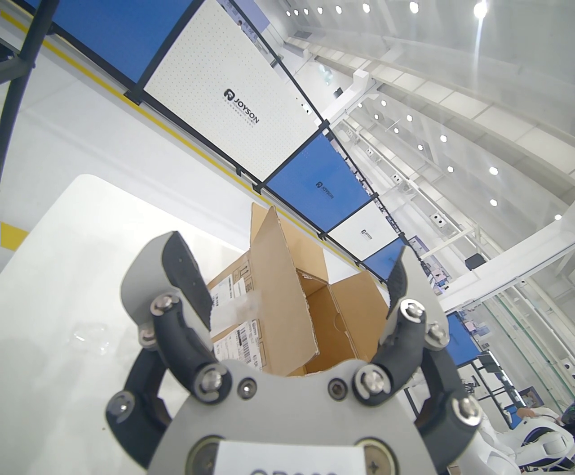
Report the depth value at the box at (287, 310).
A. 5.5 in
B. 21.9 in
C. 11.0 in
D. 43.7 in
C. 11.0 in
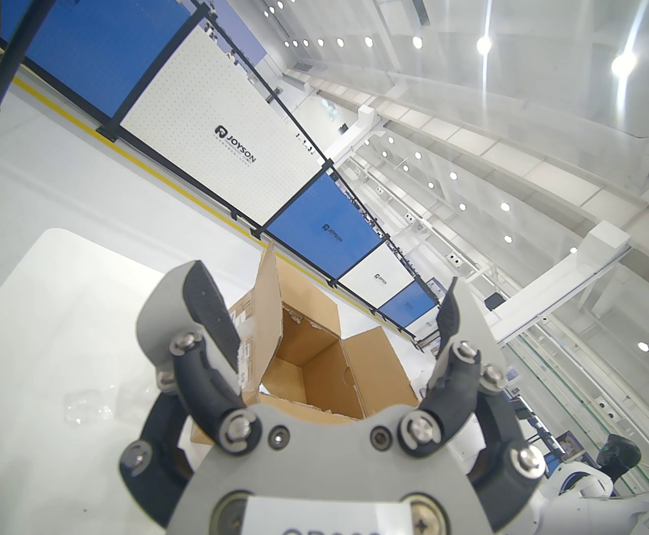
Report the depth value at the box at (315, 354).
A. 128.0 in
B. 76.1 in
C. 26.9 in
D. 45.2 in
C. 26.9 in
